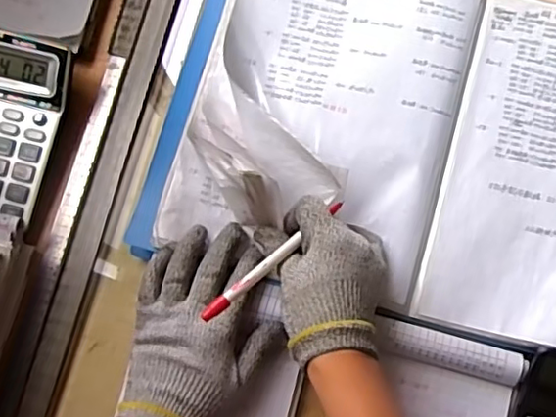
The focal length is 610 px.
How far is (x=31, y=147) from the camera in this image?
0.563 meters

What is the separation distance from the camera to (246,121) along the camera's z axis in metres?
0.505

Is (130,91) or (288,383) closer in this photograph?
(288,383)

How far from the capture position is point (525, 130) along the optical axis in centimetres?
51.5

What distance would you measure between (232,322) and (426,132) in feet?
0.741

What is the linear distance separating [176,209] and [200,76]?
124mm

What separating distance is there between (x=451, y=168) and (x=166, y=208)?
0.797ft

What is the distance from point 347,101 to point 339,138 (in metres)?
0.034

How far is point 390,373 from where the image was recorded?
473 mm

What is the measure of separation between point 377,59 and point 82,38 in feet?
0.901

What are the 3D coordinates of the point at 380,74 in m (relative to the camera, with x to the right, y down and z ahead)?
(0.090, -0.114, 0.529)

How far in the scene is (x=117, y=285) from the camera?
21.30 inches

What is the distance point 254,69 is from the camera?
536 mm

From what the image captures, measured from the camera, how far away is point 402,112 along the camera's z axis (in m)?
0.517

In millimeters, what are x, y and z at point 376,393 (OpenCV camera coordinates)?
(65, 122, 384)

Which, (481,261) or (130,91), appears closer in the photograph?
(481,261)

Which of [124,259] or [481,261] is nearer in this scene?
[481,261]

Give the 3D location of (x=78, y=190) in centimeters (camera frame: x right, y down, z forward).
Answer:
(-17.8, -1.4, 56.9)

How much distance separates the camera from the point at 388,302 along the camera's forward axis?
48.1cm

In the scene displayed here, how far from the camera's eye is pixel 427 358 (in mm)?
469

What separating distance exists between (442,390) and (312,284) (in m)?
0.151
